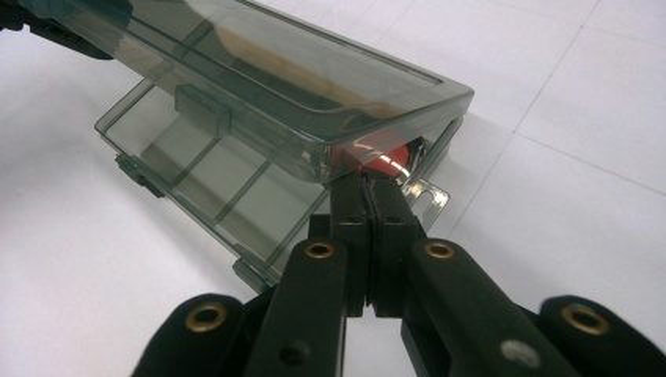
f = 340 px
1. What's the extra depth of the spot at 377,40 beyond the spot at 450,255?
7.6 inches.
